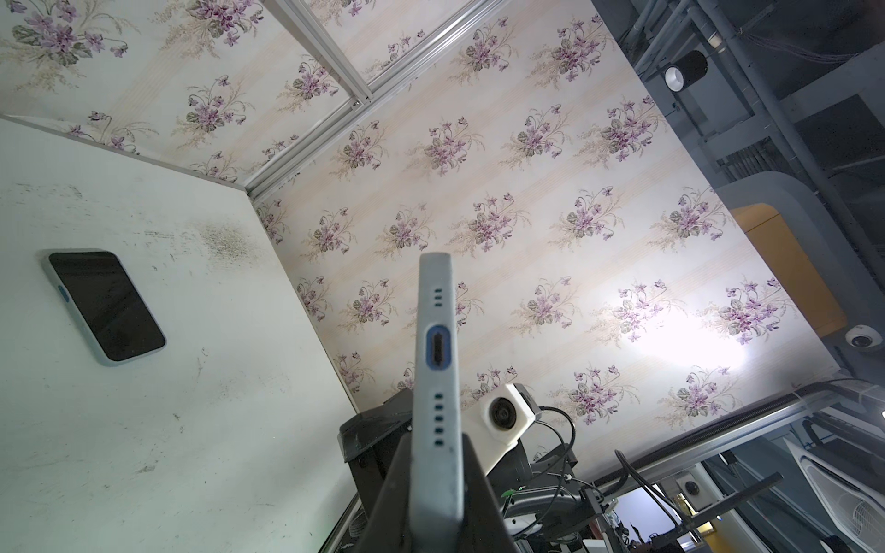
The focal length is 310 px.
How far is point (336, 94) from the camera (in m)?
0.756
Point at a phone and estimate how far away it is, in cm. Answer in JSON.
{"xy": [112, 315], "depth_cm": 39.4}
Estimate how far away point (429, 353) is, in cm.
7.8
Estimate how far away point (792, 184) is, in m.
1.743
